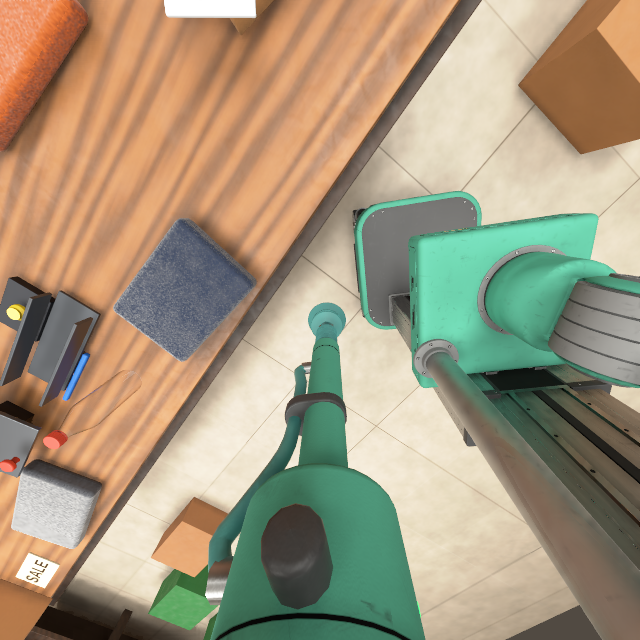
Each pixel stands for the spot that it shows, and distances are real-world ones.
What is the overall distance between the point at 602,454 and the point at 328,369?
18.83 inches

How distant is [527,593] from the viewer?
7.637ft

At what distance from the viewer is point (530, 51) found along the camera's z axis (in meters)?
1.062

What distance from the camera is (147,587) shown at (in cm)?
250.7

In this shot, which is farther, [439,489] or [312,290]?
[439,489]

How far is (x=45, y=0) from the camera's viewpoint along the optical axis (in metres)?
0.416

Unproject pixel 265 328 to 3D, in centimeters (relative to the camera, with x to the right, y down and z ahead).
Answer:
(-31.3, 4.9, 152.7)

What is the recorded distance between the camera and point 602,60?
829mm

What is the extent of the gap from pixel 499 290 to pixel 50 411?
117.7 centimetres

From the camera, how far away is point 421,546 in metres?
2.156

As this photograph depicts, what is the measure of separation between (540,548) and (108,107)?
11.422ft

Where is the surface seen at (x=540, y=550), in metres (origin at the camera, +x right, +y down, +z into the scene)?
(1.757, 1.836, 2.121)

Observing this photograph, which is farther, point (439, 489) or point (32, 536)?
point (439, 489)

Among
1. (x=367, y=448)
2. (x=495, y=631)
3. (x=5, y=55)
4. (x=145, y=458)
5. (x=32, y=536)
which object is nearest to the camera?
(x=5, y=55)

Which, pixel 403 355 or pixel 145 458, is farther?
pixel 403 355

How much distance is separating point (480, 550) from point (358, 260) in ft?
8.538

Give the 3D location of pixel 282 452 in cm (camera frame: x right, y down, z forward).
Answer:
(-1.4, 5.0, 10.1)

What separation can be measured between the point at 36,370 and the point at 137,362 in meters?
0.272

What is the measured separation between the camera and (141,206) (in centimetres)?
56.5

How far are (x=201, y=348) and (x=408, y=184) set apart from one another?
3.779ft

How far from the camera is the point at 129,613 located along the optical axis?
264.4cm

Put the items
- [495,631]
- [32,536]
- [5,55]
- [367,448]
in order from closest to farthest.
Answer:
[5,55], [32,536], [367,448], [495,631]

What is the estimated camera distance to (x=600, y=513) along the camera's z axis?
30.5 cm
